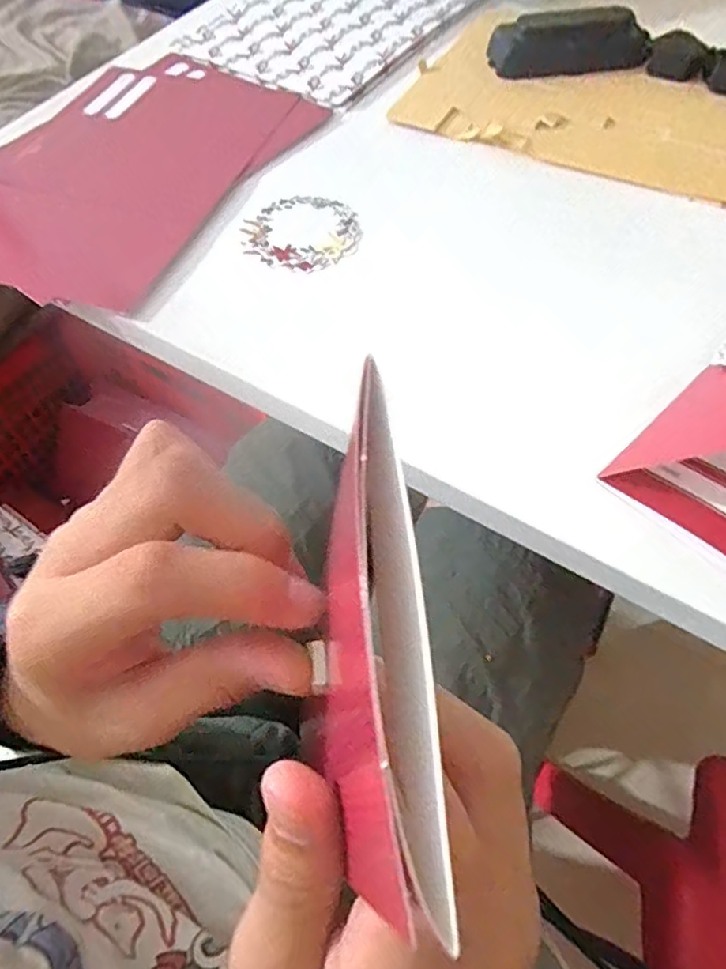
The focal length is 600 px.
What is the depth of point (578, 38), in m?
0.424
